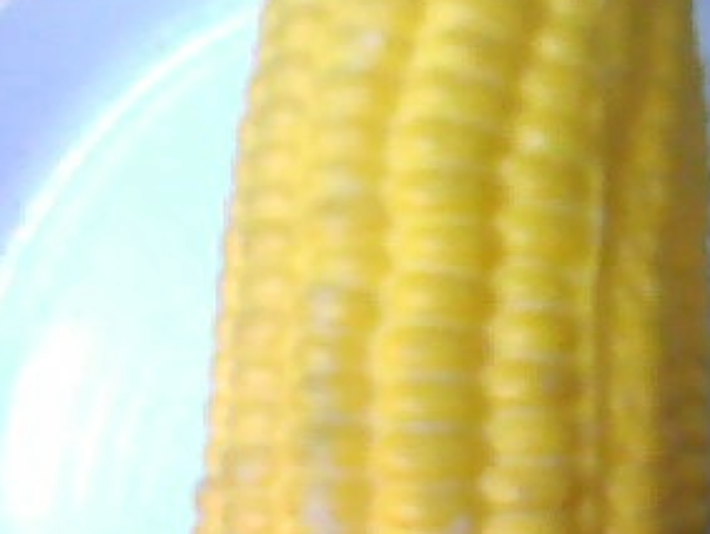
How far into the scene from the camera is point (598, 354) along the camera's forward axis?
0.306ft

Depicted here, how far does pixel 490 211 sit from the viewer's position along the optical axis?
94 mm

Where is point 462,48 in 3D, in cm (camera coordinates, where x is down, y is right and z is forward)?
(-1.7, 0.9, 9.8)

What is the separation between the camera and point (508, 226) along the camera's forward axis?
0.094 meters

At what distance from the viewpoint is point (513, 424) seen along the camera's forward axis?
9.0 centimetres

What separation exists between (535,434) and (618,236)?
0.059 ft

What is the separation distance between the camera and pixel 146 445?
186 mm

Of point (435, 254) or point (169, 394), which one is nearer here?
point (435, 254)

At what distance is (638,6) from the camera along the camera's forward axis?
102 millimetres

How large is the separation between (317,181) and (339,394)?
0.058ft

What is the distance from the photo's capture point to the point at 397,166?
9.6 cm

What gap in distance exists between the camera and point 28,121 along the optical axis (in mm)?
196

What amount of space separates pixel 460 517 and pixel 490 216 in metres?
0.023

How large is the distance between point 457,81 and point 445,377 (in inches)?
0.93

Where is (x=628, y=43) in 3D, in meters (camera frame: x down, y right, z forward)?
(-0.018, 0.022, 0.101)

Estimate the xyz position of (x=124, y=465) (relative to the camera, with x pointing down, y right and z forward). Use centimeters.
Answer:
(3.0, -3.5, 18.8)

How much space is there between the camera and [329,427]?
92mm

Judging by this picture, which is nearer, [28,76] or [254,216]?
[254,216]

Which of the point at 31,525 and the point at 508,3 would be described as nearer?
the point at 508,3

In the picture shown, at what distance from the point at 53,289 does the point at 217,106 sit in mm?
41

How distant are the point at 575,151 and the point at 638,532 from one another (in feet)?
0.098
